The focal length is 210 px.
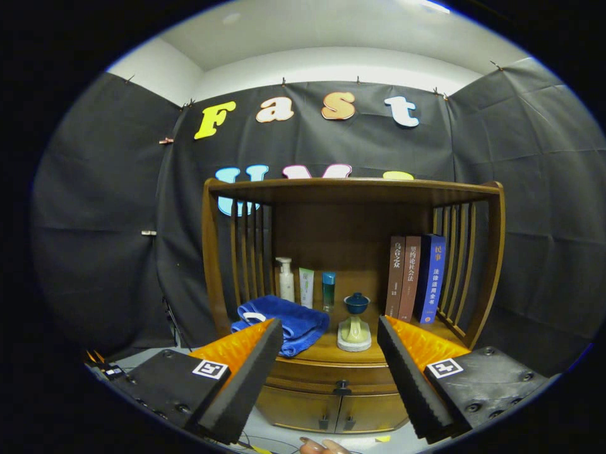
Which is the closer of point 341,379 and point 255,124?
point 341,379

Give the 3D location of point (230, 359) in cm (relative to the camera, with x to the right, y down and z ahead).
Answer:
(-4.0, 7.5, 7.8)

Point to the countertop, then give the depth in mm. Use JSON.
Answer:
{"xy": [358, 354], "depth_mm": 336}

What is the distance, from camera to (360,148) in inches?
37.19

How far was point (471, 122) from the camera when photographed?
0.70 m

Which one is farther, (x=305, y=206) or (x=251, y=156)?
(x=251, y=156)

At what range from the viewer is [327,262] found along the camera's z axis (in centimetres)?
66.7

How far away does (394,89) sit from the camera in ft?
2.95

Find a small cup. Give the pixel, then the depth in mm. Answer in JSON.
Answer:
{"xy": [356, 304], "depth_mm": 517}

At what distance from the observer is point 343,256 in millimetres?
651

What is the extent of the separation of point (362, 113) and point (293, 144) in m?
0.43

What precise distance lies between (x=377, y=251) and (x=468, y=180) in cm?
74.4

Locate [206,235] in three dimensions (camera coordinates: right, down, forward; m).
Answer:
(-0.176, 0.016, 0.349)

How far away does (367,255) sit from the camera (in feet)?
2.06

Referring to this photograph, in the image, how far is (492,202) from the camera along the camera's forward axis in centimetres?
24.8

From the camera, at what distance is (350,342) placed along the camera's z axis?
0.36 m

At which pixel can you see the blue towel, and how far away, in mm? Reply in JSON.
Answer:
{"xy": [294, 321], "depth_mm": 405}

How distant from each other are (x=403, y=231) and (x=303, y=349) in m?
0.48

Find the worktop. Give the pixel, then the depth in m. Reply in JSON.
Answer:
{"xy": [326, 349], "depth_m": 0.364}

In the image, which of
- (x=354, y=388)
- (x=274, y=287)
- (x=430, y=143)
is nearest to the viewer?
(x=354, y=388)

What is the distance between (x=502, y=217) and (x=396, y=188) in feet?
0.67
